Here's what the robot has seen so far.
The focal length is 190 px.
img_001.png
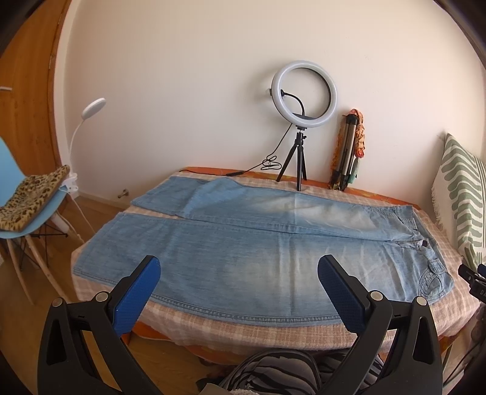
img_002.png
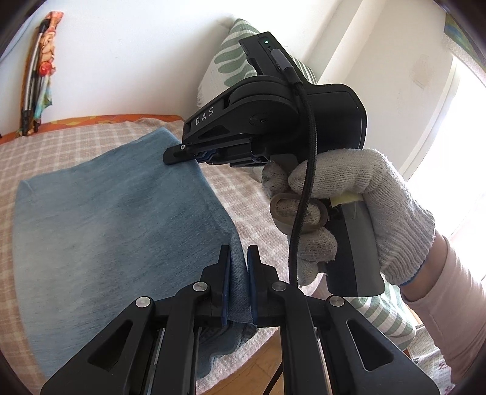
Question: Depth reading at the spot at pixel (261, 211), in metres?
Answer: 0.357 m.

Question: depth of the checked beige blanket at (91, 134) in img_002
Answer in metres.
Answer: 0.311 m.

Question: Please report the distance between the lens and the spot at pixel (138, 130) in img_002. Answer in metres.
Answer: 0.406 m.

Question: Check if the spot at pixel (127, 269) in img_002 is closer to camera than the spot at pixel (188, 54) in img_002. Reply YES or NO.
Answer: YES.

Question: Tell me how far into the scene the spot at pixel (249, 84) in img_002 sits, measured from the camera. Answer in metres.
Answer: 0.083 m.

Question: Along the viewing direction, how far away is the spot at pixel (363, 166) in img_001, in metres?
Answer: 0.659 m.

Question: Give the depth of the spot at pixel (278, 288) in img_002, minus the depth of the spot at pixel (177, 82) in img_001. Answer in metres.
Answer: -0.590 m.

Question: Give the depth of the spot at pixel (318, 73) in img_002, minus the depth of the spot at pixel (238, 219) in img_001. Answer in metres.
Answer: 0.365 m.

